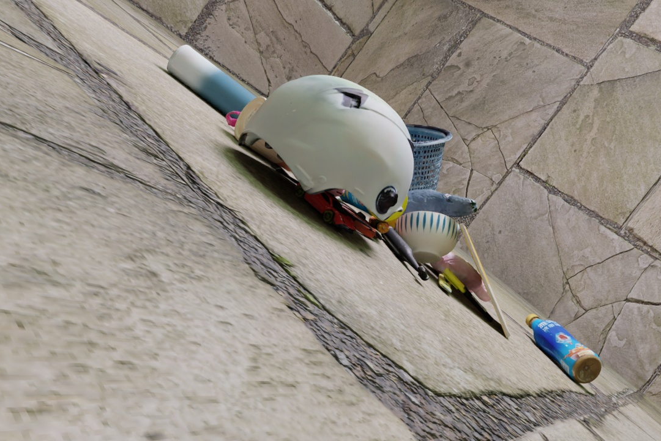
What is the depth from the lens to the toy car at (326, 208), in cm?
76.6
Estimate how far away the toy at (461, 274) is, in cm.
112.2
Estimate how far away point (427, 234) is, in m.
0.984
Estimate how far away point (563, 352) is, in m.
1.111
